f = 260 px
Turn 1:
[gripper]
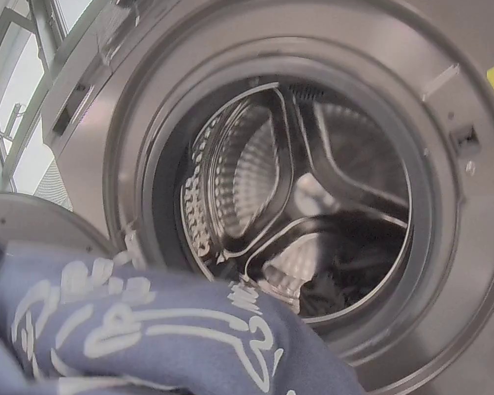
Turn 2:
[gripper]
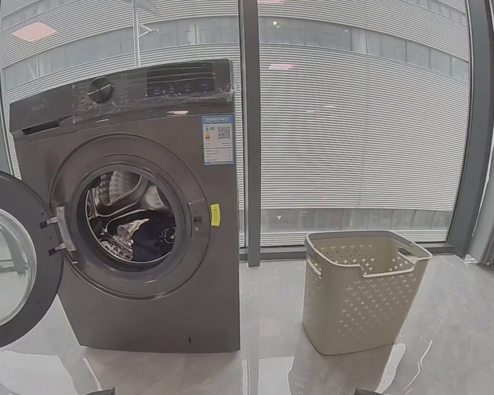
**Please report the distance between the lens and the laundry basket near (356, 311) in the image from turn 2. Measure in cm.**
67.7

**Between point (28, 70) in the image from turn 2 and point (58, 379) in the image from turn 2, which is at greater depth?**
point (28, 70) in the image from turn 2

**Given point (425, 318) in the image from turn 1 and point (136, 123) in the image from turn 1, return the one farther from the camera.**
point (136, 123) in the image from turn 1

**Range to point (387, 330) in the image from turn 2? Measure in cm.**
72.5

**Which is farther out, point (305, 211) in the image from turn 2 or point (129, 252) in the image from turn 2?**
point (305, 211) in the image from turn 2

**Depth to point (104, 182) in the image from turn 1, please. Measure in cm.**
35.3

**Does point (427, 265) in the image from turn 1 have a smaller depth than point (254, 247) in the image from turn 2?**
Yes.

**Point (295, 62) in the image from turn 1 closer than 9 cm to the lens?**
No.

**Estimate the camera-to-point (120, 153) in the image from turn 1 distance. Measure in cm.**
33.3

